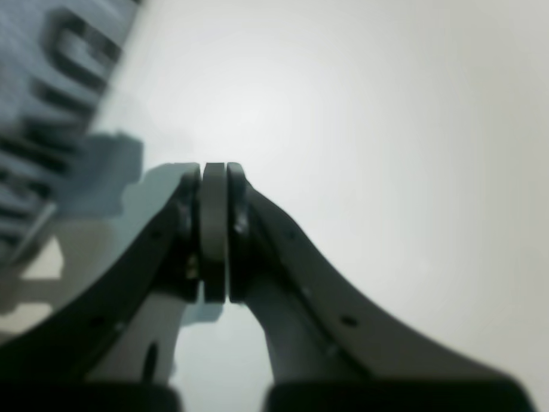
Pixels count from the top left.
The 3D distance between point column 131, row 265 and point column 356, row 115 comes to 124mm.
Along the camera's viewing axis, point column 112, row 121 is 130mm out.
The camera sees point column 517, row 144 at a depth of 183mm.
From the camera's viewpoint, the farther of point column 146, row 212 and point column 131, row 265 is point column 146, row 212.
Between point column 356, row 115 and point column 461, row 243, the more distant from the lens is point column 461, row 243.
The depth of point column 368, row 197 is 170mm.
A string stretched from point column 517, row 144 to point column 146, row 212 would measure 191mm.
